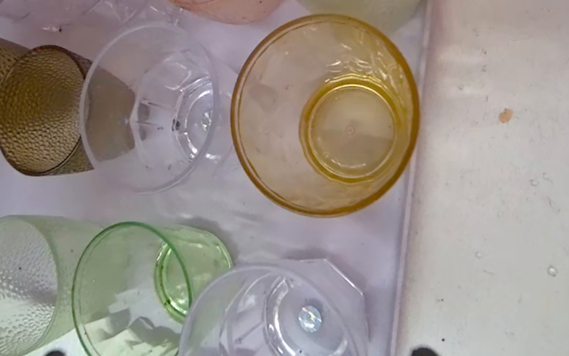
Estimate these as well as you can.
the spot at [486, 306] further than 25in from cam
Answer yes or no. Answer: No
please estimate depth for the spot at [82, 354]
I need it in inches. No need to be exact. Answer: 14
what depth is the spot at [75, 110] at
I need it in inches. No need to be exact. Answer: 11
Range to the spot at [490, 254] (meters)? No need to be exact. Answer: 0.29
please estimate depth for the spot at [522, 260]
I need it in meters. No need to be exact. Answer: 0.28
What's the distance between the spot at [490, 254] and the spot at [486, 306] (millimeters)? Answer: 25
